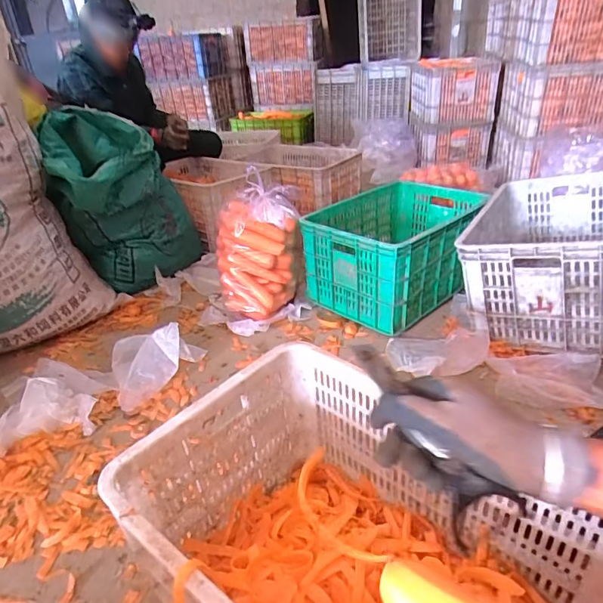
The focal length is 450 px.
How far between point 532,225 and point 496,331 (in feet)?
1.587

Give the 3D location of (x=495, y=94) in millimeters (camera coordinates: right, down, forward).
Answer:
(912, -976, 2133)

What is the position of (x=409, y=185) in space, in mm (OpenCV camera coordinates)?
(355, -382, 1493)

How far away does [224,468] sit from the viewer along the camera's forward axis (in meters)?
0.696

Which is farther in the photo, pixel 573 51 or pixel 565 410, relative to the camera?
pixel 573 51

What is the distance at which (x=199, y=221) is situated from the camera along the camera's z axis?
1691 mm

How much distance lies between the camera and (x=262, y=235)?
1222mm

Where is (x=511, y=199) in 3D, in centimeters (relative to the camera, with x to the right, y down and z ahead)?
(61.0, -29.7, 131.4)

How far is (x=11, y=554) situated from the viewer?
745mm

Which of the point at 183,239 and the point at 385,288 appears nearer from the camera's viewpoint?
the point at 385,288

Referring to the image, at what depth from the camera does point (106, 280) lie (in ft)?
4.780

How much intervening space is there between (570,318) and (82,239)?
4.376 ft

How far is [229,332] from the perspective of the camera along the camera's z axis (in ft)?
4.176

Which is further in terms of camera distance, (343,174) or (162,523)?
(343,174)

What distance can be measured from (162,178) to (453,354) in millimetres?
1038

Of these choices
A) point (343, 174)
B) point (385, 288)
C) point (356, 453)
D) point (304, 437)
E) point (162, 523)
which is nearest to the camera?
point (162, 523)

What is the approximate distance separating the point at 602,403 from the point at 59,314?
133.2 cm

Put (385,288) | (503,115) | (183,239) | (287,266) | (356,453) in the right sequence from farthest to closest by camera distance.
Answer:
1. (503,115)
2. (183,239)
3. (287,266)
4. (385,288)
5. (356,453)

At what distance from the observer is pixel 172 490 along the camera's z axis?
2.059 ft

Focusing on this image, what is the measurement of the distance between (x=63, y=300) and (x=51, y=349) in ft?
0.470

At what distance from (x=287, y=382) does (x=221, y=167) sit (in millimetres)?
1426

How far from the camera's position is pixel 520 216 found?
1346 millimetres

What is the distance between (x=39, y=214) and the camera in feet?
4.035
